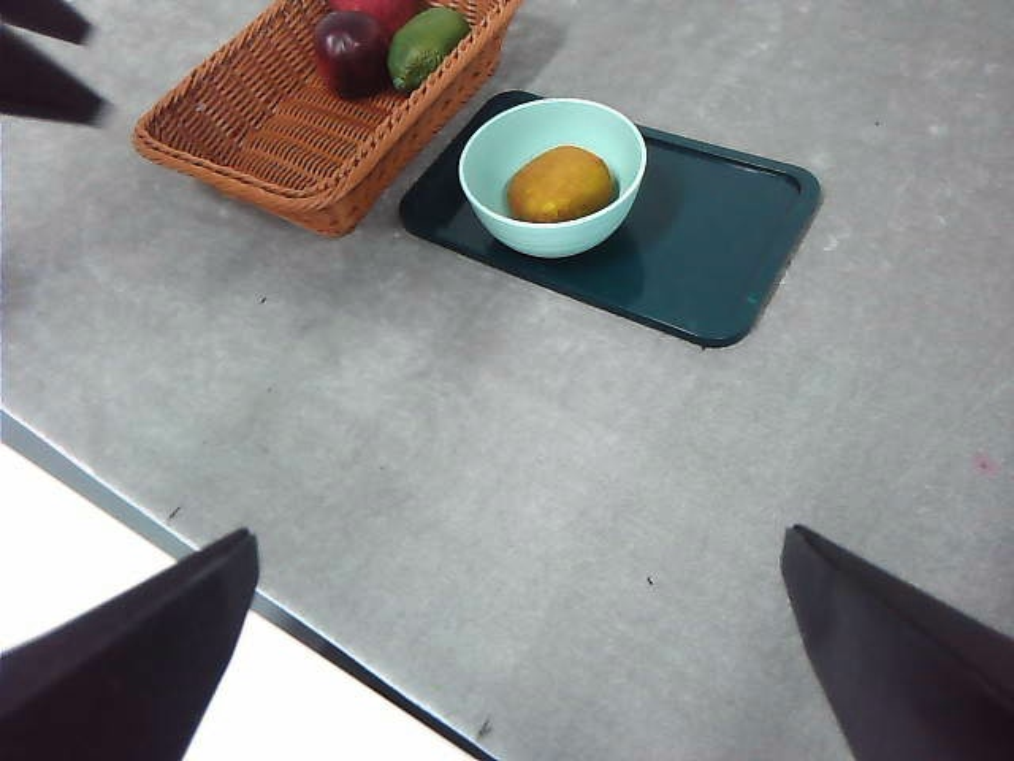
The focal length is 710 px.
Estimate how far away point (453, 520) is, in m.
0.396
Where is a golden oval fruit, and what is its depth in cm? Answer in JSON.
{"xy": [563, 184], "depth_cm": 46.3}
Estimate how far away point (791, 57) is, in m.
0.577
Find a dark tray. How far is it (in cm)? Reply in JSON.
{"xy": [713, 240], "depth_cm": 48.0}
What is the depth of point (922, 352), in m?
0.420
